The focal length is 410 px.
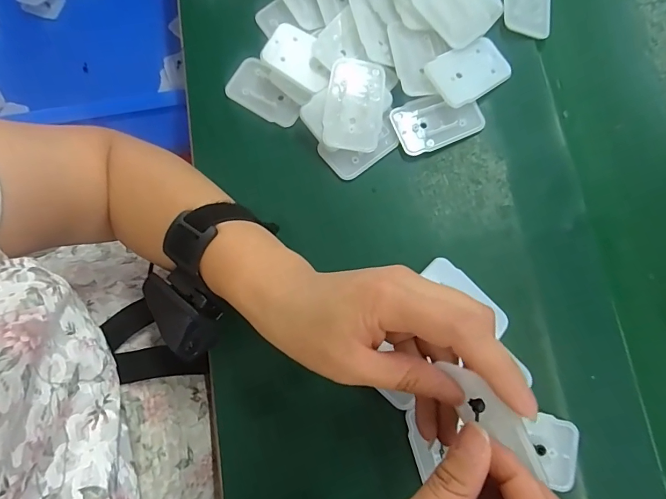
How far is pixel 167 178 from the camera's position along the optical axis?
0.30 m

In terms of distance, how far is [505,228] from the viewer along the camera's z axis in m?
0.31

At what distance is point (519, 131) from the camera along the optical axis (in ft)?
1.06

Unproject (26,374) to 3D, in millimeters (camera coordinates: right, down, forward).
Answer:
(-140, 57, 188)

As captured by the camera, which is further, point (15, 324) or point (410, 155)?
point (410, 155)

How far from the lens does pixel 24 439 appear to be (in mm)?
186

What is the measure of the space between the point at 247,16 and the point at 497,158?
0.25 meters

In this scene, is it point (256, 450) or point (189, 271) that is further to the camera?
point (256, 450)

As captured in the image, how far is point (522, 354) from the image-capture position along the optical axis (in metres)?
0.30

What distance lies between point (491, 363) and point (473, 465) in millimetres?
47

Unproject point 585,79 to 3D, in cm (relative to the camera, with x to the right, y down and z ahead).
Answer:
(20.7, -14.0, 33.7)

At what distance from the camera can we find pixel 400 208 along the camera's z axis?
1.064 feet

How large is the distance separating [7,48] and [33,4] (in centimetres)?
8.7

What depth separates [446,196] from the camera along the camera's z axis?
32.2 cm

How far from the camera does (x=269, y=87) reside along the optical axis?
34.6 cm

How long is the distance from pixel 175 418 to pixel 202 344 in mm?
104

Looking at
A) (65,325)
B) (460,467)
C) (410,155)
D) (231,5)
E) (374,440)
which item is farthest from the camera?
(231,5)

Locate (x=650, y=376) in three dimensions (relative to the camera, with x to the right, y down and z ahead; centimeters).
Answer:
(23.0, 9.2, 29.8)

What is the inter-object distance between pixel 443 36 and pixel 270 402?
31.7 cm

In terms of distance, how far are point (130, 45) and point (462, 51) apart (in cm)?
61.7

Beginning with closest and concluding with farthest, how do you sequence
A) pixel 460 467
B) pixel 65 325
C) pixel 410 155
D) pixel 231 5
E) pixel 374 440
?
pixel 460 467, pixel 65 325, pixel 374 440, pixel 410 155, pixel 231 5

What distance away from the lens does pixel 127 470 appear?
0.794 ft

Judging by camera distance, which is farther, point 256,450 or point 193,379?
point 193,379
